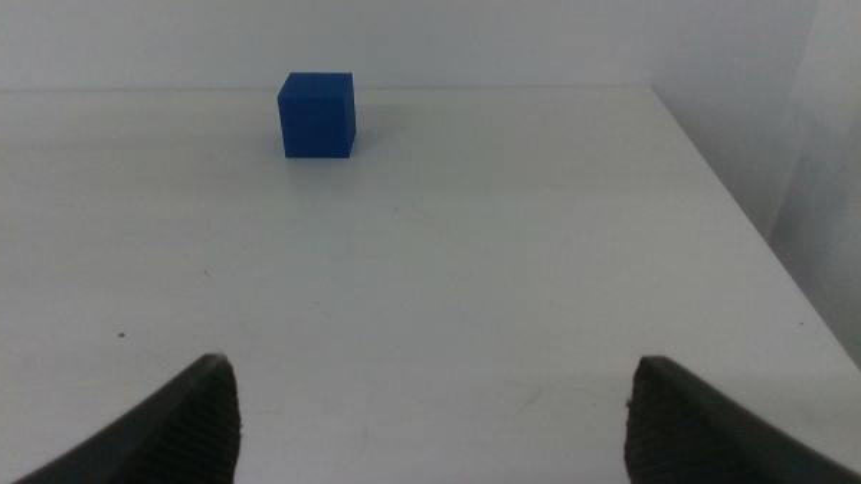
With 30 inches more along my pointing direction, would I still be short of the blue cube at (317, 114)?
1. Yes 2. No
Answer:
2. No
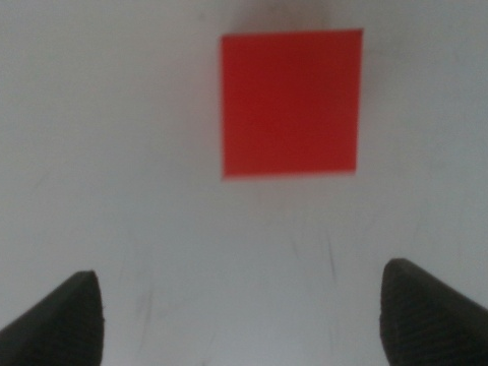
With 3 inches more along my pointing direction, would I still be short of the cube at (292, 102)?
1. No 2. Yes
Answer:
1. No
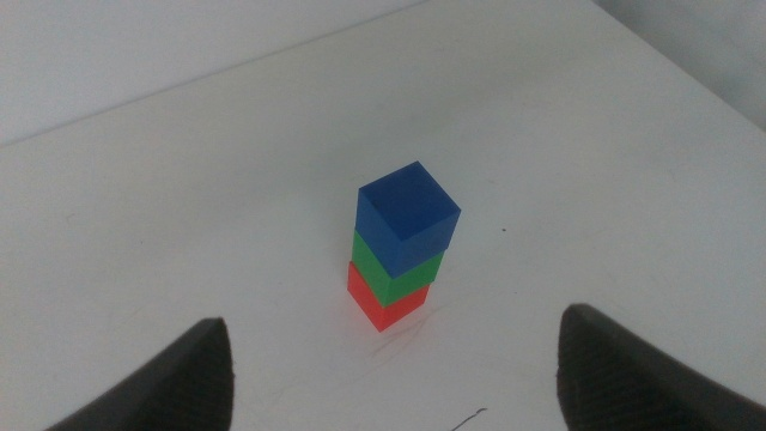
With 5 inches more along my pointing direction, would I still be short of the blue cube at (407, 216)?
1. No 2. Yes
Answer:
2. Yes
